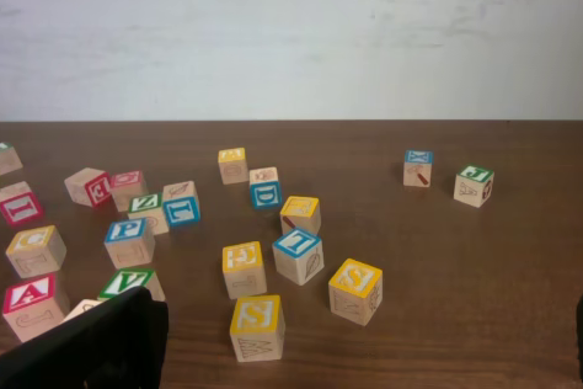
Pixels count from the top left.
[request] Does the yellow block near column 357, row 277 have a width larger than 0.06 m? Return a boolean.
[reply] False
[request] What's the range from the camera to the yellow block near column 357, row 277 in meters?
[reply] 0.294
